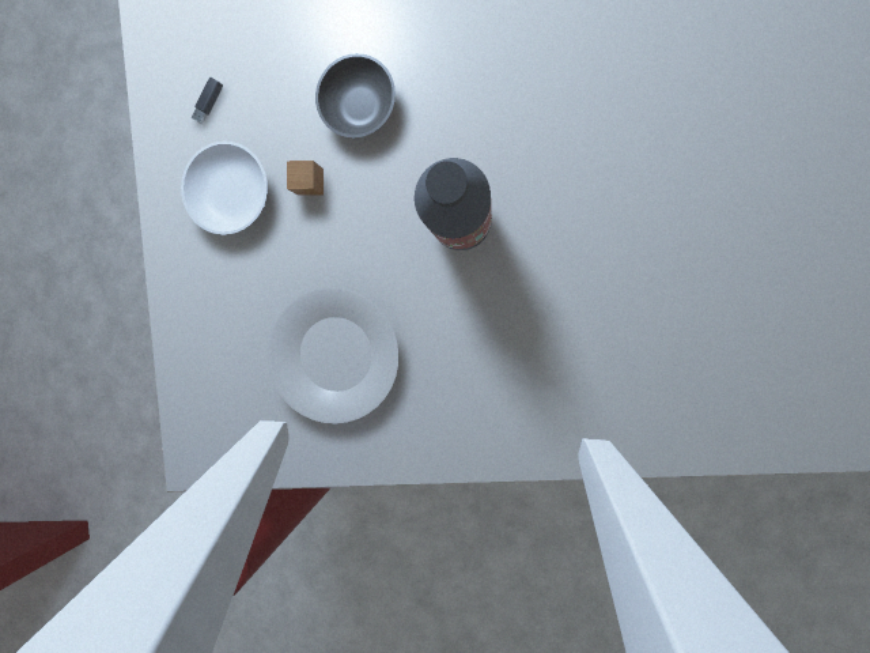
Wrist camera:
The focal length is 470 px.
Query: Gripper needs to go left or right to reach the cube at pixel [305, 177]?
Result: left
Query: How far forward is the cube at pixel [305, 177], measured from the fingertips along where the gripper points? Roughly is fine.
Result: 16 in
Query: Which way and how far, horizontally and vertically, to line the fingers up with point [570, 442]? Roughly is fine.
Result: 5 in right, 11 in down
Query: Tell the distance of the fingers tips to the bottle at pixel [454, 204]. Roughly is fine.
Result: 11 in
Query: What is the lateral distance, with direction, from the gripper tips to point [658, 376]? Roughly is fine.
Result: 8 in right
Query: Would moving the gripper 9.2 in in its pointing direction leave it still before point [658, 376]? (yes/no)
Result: yes
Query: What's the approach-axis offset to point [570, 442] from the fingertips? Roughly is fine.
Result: 11 in
